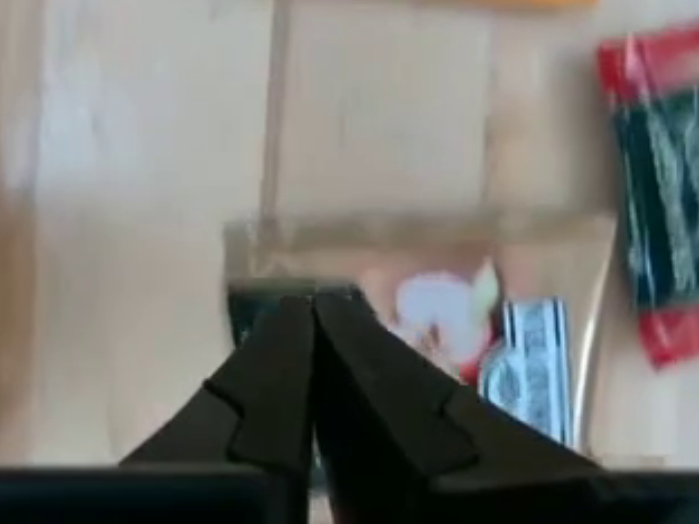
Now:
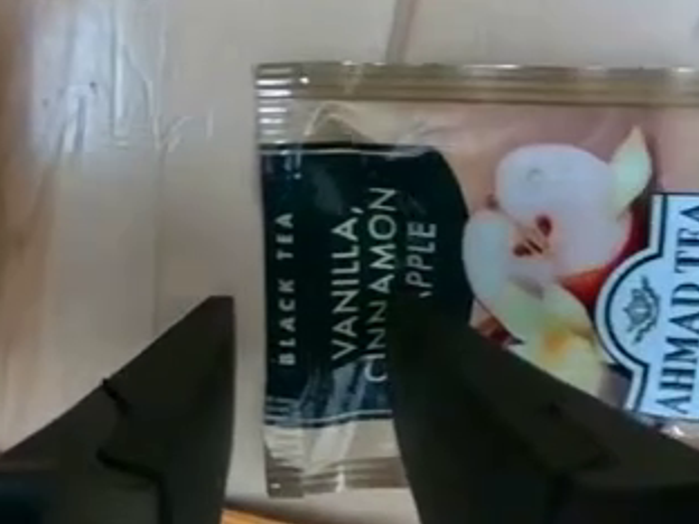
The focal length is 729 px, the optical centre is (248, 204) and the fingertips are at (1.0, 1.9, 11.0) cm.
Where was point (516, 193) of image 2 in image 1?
[412, 310]
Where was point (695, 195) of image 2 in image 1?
[529, 303]
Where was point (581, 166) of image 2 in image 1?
[452, 288]
